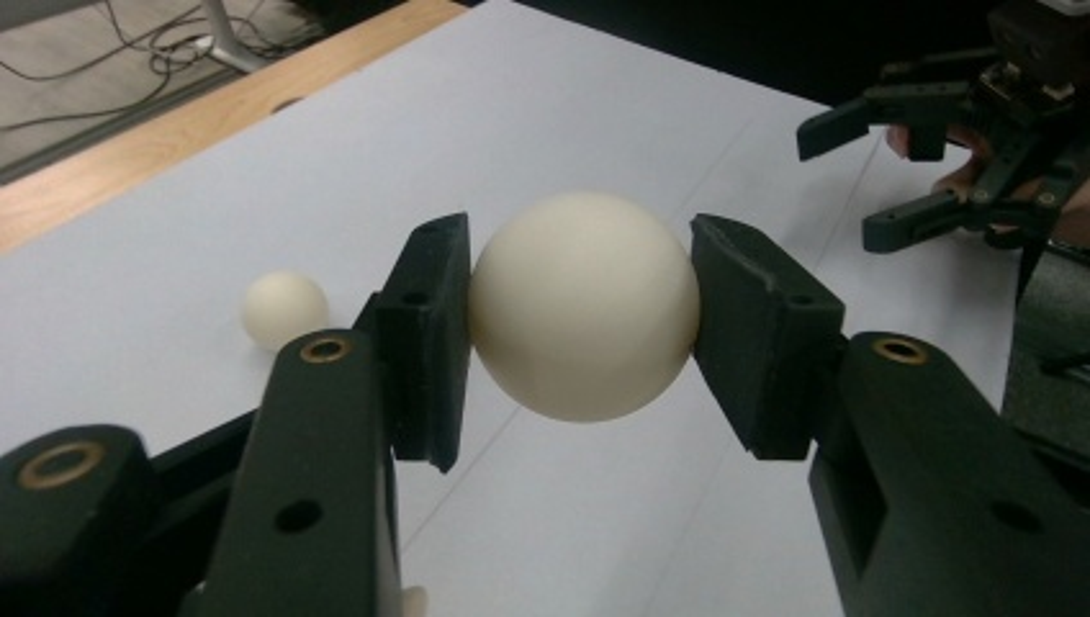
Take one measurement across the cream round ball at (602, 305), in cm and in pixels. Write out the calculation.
Real size ≈ 4.3 cm
Edge pixels: (471, 305), (697, 305)
Size in the image = 697 - 471 = 226 px
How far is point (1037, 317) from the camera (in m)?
1.257
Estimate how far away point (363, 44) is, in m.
0.551
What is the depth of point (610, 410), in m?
0.104
